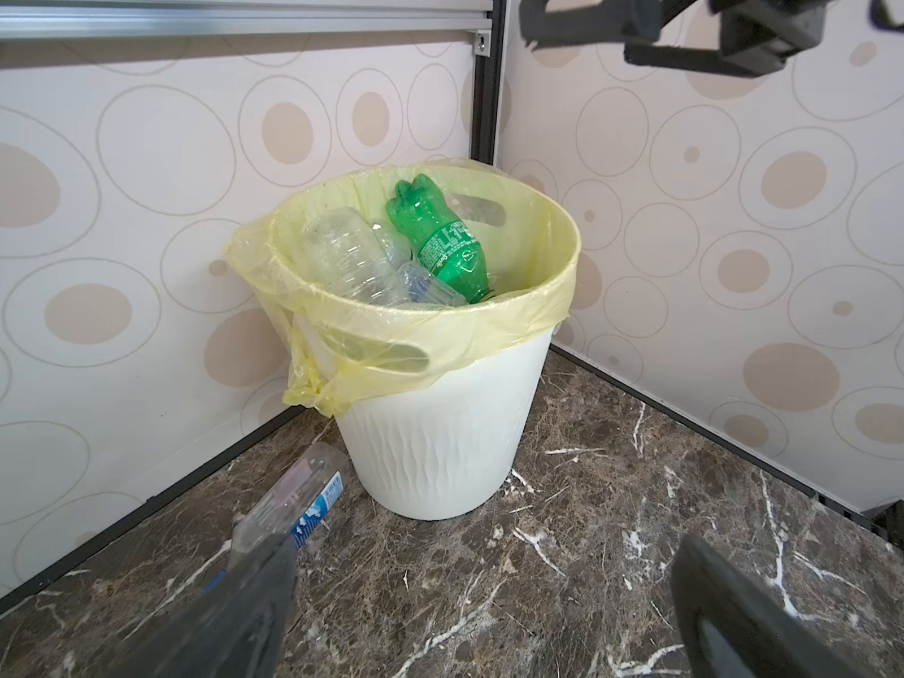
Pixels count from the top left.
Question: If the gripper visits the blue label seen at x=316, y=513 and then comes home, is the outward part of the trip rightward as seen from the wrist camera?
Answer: no

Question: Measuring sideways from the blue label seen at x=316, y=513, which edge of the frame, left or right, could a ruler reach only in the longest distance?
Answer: right

